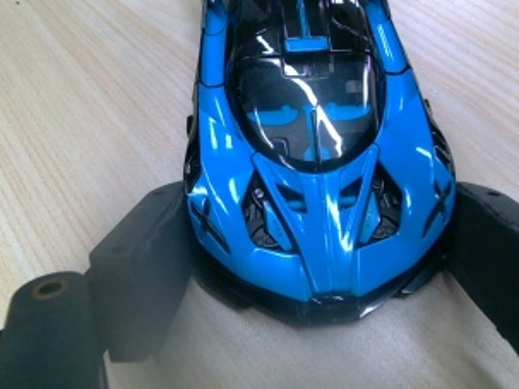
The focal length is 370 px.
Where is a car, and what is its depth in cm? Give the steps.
Pixel: (321, 184)
Edge pixels: (187, 150), (449, 150)
Apparent size = 449 - 187 = 262 px
Real size ≈ 6.1 cm
Distance = focal length × real size / apparent size = 370 × 6.1 / 262 = 8.6 cm
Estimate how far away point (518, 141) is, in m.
0.124
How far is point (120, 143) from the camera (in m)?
0.125
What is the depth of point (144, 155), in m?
0.122
